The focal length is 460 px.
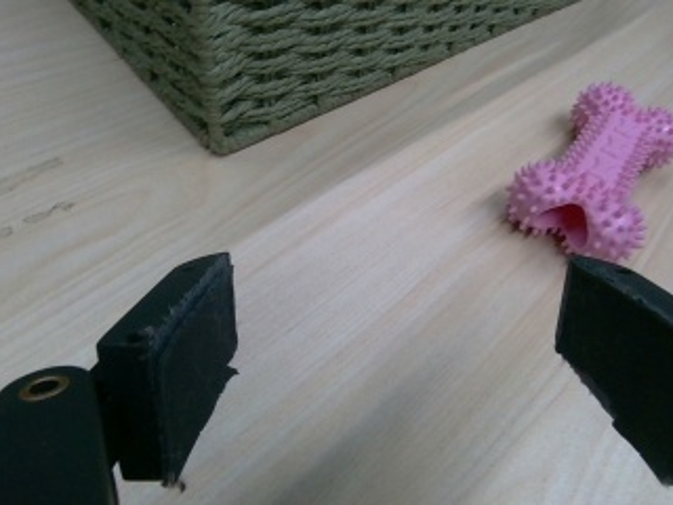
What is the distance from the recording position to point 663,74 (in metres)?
0.308

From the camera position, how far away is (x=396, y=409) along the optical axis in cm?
15.4

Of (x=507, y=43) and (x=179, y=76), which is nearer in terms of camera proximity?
(x=179, y=76)

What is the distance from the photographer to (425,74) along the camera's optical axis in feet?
0.891

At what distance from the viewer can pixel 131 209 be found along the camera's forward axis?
19.2 centimetres

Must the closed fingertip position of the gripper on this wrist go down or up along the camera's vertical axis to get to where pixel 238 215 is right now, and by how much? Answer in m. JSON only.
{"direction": "up", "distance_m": 0.023}

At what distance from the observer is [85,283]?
0.171 meters

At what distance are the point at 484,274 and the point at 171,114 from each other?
0.167 meters

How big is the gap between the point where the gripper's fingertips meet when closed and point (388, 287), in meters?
0.070

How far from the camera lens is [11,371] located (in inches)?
5.91

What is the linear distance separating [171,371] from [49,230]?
14.4 cm

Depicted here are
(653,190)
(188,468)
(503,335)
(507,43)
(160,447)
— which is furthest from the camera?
(507,43)

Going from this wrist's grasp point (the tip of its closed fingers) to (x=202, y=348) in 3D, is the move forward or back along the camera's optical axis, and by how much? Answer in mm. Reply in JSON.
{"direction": "back", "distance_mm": 31}

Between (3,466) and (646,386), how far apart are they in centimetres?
9.0

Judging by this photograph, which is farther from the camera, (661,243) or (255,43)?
(661,243)

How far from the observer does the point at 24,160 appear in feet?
0.657

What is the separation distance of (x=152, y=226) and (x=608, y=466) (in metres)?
0.190

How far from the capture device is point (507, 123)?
254 millimetres

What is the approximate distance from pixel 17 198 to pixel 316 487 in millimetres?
162

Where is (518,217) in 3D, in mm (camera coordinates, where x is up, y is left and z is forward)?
(15, -80, 197)

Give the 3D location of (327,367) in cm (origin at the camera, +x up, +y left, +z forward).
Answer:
(-4.0, 0.3, 16.0)

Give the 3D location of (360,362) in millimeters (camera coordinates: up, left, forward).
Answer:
(-39, -9, 163)

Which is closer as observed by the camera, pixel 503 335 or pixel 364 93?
pixel 503 335

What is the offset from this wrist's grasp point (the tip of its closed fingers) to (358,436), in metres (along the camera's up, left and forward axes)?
(-0.052, 0.008, 0.035)

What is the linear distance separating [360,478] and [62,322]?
0.114 metres

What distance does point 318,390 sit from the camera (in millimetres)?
156

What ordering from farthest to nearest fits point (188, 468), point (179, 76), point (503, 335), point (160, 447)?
point (179, 76) → point (503, 335) → point (188, 468) → point (160, 447)
